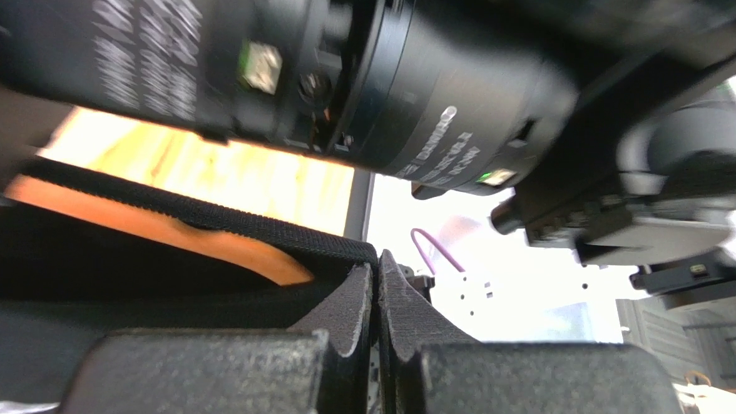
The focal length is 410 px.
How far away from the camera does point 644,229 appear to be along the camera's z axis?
9.7 cm

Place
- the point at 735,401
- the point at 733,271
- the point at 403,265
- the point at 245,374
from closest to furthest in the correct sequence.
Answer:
the point at 245,374, the point at 733,271, the point at 403,265, the point at 735,401

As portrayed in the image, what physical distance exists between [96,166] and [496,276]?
1.506ft

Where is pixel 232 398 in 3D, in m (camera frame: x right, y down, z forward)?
(-0.010, 0.015, 0.031)

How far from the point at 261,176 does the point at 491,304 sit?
0.347m

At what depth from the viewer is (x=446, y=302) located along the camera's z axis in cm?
42.0

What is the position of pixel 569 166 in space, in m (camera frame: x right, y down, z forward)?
(0.052, -0.011, 0.103)

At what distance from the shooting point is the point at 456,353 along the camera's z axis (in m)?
0.033

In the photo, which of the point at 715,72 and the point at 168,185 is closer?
the point at 715,72

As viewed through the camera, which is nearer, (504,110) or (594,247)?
(504,110)

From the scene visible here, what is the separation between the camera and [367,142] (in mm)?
83

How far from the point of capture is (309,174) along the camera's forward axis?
60.8 cm

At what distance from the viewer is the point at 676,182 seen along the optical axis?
9.1cm

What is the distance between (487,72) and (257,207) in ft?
1.641

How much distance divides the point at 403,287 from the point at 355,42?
0.201ft

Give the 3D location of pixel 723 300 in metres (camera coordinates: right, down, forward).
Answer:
(0.244, 0.064, 0.268)

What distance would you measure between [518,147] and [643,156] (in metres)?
0.030

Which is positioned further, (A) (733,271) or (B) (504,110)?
(A) (733,271)

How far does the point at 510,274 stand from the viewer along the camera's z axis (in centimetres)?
38.5

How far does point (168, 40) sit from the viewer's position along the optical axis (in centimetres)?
6.4

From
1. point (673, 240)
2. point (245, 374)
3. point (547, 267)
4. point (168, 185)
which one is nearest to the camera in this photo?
point (245, 374)

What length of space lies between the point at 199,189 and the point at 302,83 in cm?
48.9

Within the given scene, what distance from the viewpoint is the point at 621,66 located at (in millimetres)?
80
